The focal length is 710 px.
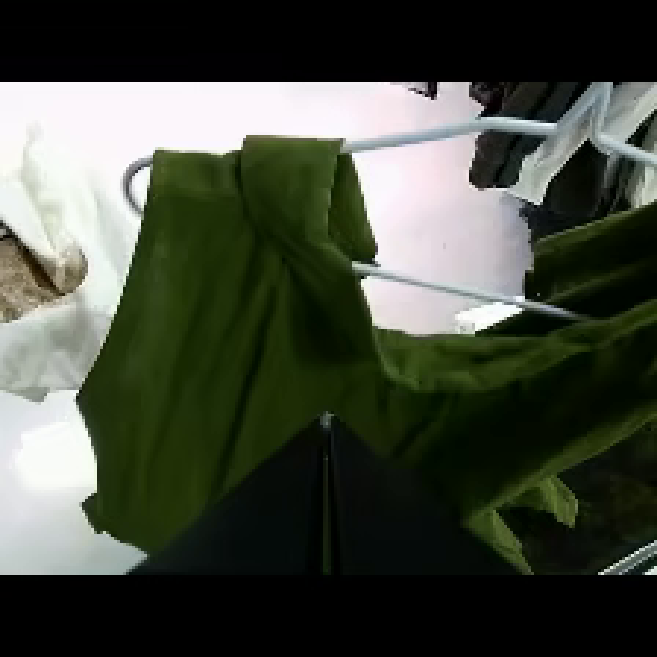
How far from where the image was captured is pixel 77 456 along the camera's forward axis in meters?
0.681

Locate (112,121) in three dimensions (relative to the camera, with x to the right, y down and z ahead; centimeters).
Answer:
(-23.4, -26.4, 85.1)

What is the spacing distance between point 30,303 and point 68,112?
0.978ft

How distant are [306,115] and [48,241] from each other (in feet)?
1.564

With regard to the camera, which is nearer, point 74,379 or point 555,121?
point 74,379

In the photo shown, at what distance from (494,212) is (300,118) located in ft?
1.038

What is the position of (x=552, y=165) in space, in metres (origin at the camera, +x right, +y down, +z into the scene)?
(0.385, -0.273, 1.101)

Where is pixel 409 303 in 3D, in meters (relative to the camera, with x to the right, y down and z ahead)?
(0.131, -0.046, 0.901)

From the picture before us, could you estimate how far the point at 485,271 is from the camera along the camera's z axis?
0.978 meters

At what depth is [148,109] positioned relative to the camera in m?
0.885

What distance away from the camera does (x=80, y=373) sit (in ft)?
2.139

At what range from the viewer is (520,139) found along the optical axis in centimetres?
103.4

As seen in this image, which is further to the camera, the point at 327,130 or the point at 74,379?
the point at 327,130

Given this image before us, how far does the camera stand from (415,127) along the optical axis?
1.087 metres

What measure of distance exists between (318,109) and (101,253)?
1.573ft

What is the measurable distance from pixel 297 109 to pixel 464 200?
27.7 centimetres

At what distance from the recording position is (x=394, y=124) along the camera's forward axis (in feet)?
3.513

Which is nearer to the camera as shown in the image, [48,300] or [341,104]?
[48,300]

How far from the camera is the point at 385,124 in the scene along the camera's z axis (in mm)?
1063

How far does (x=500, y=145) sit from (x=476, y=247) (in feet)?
0.541

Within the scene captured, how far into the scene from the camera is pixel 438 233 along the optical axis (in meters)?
0.984
